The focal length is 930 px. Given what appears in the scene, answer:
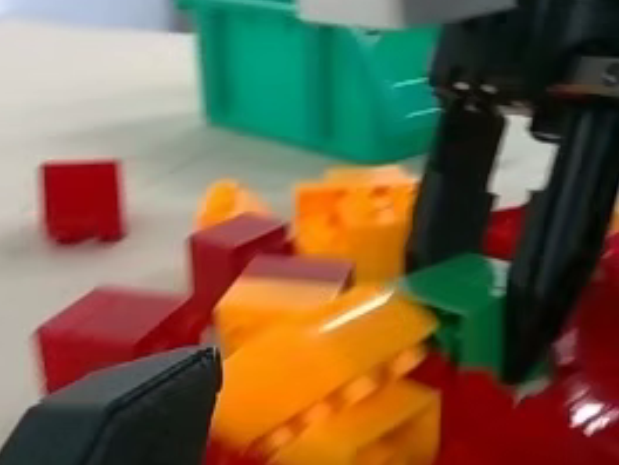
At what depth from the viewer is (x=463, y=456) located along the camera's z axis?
183 mm

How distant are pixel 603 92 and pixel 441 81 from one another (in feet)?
0.16

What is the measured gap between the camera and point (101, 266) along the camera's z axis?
0.35 meters

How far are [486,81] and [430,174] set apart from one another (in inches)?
1.51

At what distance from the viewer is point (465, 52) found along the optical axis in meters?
0.25

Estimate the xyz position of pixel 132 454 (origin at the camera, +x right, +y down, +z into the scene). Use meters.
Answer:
(-0.014, 0.018, 0.077)

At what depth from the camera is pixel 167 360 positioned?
0.315 ft

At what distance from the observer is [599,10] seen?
233 mm

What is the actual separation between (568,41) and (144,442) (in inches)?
7.26

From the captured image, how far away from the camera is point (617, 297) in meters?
0.24

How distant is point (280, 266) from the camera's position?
250mm

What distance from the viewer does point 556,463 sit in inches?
7.22

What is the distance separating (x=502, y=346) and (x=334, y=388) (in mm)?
69

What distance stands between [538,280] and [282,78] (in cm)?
31.5

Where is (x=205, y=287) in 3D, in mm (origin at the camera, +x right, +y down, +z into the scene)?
(-29, 17, 277)

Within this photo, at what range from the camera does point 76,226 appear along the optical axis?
1.247ft

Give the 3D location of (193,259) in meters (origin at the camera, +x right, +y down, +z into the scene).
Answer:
(-0.033, 0.009, 0.281)
